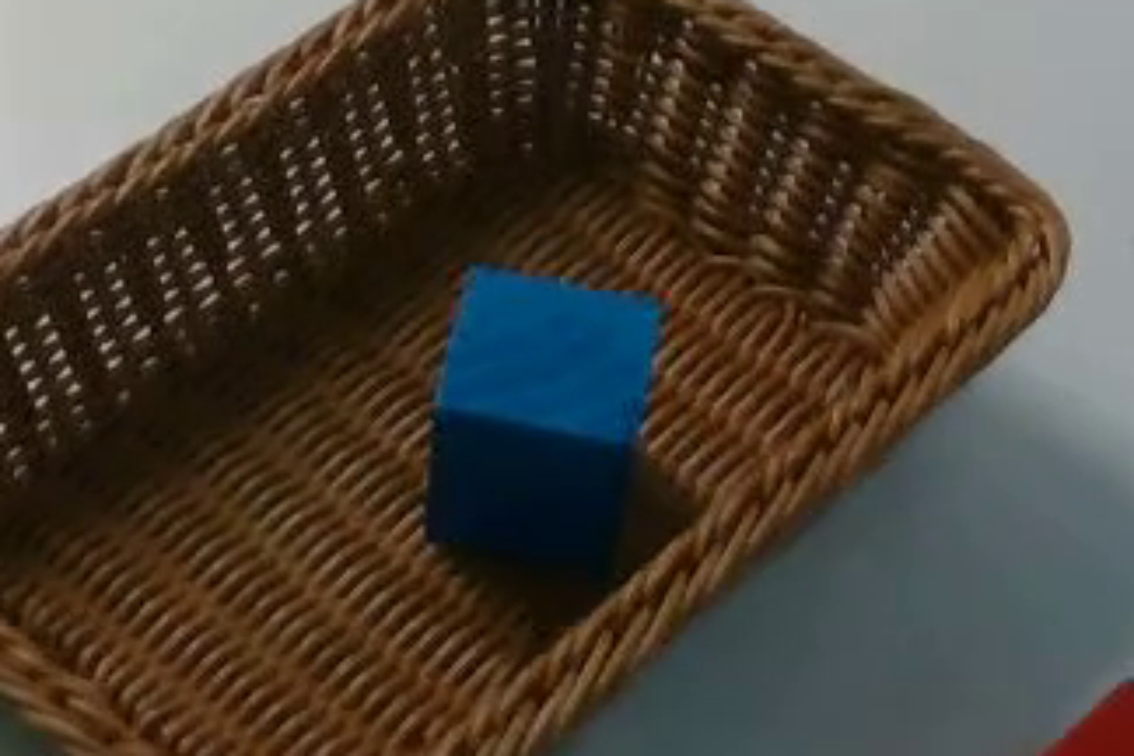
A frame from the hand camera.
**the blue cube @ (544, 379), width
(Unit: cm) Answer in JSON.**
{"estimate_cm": 4.8}

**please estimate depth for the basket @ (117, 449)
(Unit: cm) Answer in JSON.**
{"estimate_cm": 57.1}

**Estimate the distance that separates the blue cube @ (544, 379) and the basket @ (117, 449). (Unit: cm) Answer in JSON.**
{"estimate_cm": 12.2}

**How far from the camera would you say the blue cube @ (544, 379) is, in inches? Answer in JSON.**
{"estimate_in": 20.3}

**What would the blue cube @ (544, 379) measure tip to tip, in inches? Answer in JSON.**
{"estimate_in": 2.8}

